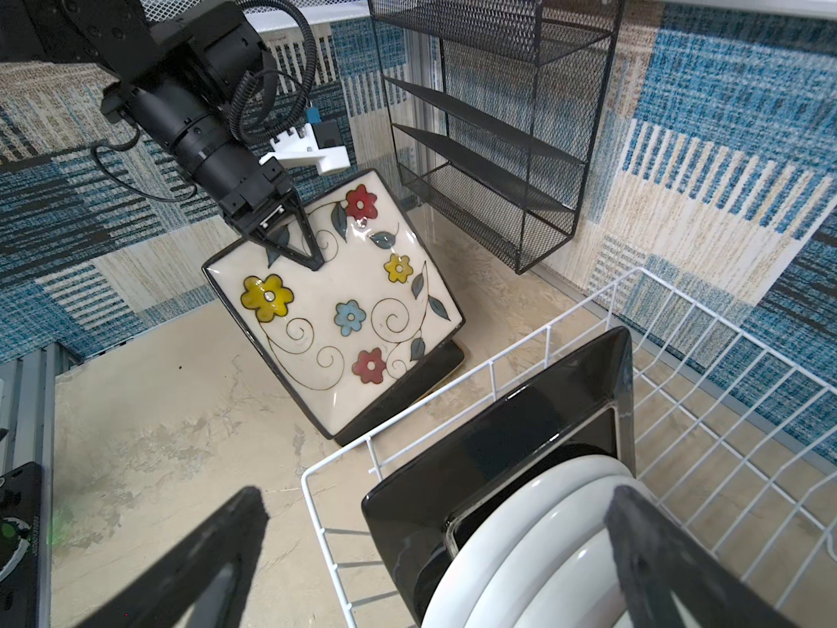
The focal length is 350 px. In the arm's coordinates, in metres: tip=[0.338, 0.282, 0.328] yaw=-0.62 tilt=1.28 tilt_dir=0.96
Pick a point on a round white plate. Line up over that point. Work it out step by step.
Round white plate: pixel (482, 554)
Going straight down, the gripper lands at: (442, 614)
Offset right in the image ≈ 0.024 m
Offset up in the image ≈ 0.022 m
Image right, in the arm's axes = (cos(yaw), sin(yaw)) = (cos(-0.62), sin(-0.62)) = (0.814, -0.581)
Image up, in the arm's axes = (-sin(yaw), cos(yaw)) = (0.581, 0.814)
Move = offset right × image right + offset up × image up = 0.024 × (0.814, -0.581) + 0.022 × (0.581, 0.814) = (0.032, 0.004) m
New position = tip + move = (0.338, 0.282) + (0.032, 0.004) = (0.370, 0.286) m
Distance to move = √(0.032² + 0.004²) = 0.032 m
Lined up to begin with (within 0.02 m)? 0.032 ≥ 0.02, so no
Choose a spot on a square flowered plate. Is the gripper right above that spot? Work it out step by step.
Square flowered plate: pixel (350, 325)
Going straight down, the gripper lands at: (442, 614)
Offset right in the image ≈ -0.101 m
Offset up in the image ≈ 0.250 m
Image right, in the arm's axes = (cos(yaw), sin(yaw)) = (cos(-0.62), sin(-0.62)) = (0.814, -0.581)
Image up, in the arm's axes = (-sin(yaw), cos(yaw)) = (0.581, 0.814)
Move = offset right × image right + offset up × image up = -0.101 × (0.814, -0.581) + 0.250 × (0.581, 0.814) = (0.063, 0.262) m
New position = tip + move = (0.338, 0.282) + (0.063, 0.262) = (0.401, 0.544) m
Distance to move = √(0.063² + 0.262²) = 0.269 m
Lined up (within 0.02 m)? 0.269 ≥ 0.02, so no
